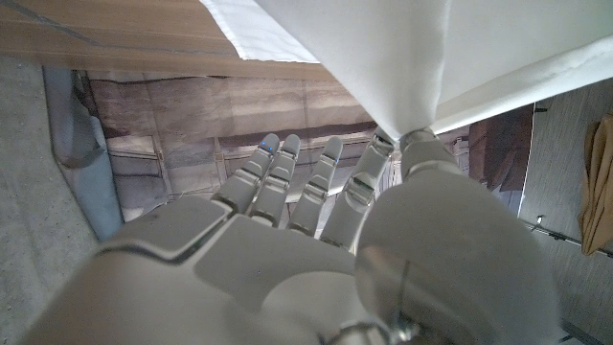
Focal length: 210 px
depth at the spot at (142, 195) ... 66.9 centimetres.
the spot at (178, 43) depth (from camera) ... 35.8 centimetres.
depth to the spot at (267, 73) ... 59.9 centimetres.
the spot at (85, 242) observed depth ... 60.5 centimetres.
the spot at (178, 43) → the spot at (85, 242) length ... 61.4 centimetres.
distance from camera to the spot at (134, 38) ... 33.4 centimetres.
